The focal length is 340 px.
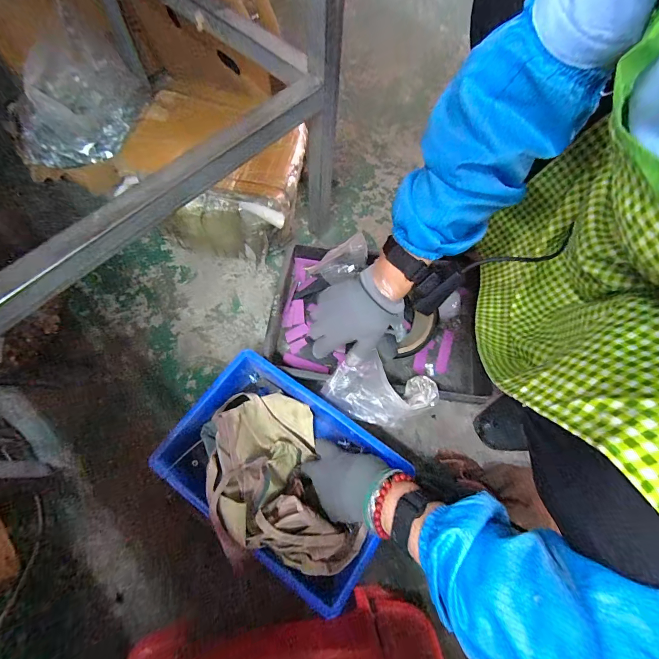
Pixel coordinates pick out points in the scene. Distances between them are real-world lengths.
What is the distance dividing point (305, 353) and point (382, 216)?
0.353 metres

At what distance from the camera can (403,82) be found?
0.919 m

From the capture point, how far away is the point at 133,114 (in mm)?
674

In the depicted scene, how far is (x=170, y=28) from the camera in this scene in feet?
2.272

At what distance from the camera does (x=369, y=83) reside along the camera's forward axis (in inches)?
35.96

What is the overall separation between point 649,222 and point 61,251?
444 millimetres

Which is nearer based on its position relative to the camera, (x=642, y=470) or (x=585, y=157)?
(x=642, y=470)

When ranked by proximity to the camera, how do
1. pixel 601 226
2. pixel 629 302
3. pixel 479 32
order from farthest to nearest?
pixel 479 32 > pixel 601 226 > pixel 629 302

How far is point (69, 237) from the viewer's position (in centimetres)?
31.1

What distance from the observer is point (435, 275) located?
15.81 inches

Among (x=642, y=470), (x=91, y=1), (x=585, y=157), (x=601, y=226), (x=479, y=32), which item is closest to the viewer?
(x=642, y=470)

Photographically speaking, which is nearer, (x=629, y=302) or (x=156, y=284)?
(x=629, y=302)

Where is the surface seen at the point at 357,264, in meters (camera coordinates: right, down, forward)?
(0.051, -0.119, 0.619)

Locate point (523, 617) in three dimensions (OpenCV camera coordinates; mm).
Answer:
(129, 192, 224)

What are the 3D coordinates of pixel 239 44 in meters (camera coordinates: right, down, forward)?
(-0.124, -0.394, 0.466)

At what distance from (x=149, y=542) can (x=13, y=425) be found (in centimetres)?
28.5

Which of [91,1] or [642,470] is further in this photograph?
[91,1]

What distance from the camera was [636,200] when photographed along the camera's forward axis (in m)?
0.209

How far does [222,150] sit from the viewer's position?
36.3 cm

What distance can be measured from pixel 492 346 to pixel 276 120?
0.377m

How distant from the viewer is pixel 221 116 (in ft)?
1.887

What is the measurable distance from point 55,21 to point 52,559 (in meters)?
0.904

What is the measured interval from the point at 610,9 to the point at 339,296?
0.347m
